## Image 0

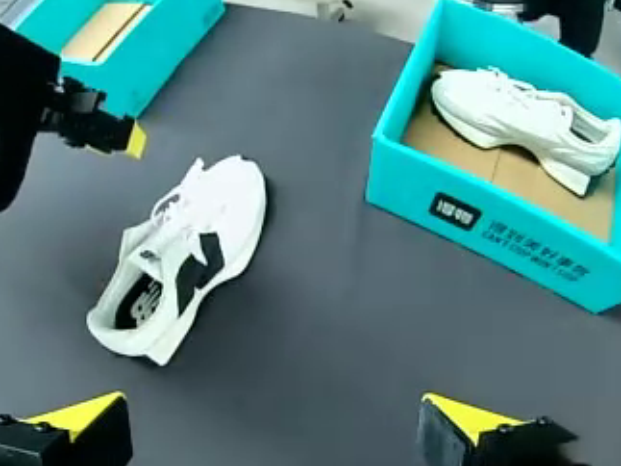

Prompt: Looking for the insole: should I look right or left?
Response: left

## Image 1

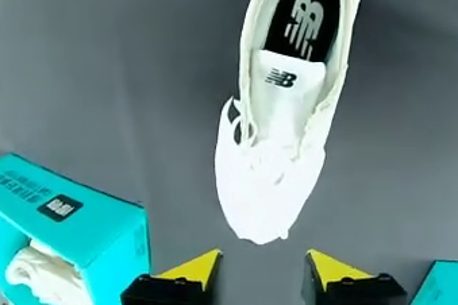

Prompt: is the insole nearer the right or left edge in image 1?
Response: right

